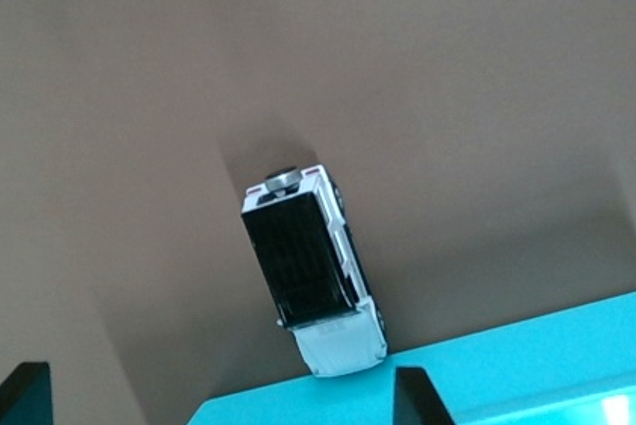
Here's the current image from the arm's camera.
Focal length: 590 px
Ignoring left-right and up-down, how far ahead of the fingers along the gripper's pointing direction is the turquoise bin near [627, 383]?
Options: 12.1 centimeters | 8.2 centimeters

8.2 centimeters

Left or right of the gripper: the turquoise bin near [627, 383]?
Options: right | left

right

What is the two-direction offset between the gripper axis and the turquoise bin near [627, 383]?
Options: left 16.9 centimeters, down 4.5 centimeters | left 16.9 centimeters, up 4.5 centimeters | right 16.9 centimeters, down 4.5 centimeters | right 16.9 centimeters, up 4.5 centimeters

right 16.9 centimeters, down 4.5 centimeters

